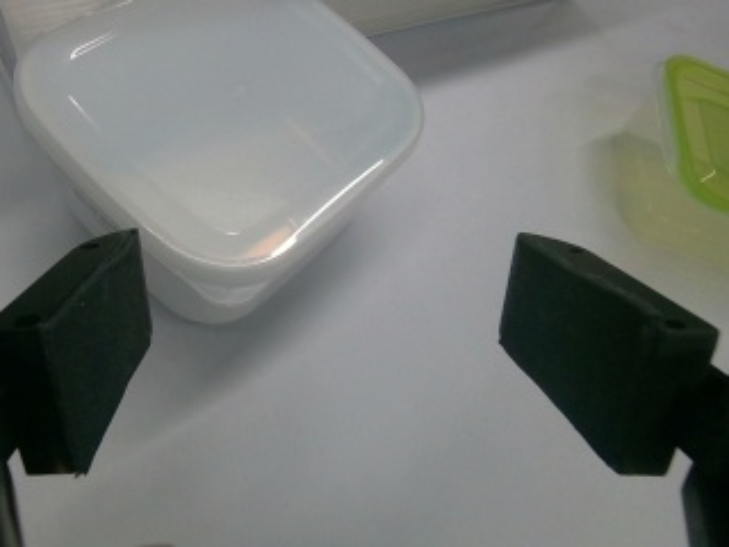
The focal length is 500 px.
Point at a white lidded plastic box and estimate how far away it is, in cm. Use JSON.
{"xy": [219, 137], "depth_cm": 16.1}
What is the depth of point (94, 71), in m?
0.158
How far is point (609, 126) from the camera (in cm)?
32.4
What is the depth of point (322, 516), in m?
0.180
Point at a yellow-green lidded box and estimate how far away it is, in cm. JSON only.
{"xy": [723, 137], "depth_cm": 26.5}
